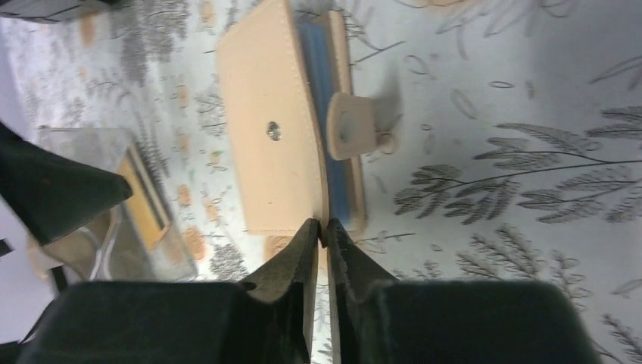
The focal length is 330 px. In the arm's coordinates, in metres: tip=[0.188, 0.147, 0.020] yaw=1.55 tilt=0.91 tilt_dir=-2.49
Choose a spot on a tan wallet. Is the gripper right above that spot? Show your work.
Tan wallet: pixel (282, 151)
Spot straight below the gripper: (346, 216)
Offset right in the image ≈ -0.018 m
Offset up in the image ≈ 0.034 m
Image right, in the arm's axes = (cos(yaw), sin(yaw)) = (cos(1.55), sin(1.55)) = (0.021, 1.000)
Image up, in the arm's axes = (-sin(yaw), cos(yaw)) = (-1.000, 0.021)
Move = offset right * image right + offset up * image up = -0.018 * (0.021, 1.000) + 0.034 * (-1.000, 0.021) = (-0.034, -0.017) m
New position = tip + move = (0.188, 0.147) + (-0.034, -0.017) = (0.154, 0.130) m
Length of the move = sqrt((-0.034)^2 + (-0.017)^2) = 0.038 m
Lined up (within 0.02 m)? 0.038 >= 0.02, so no
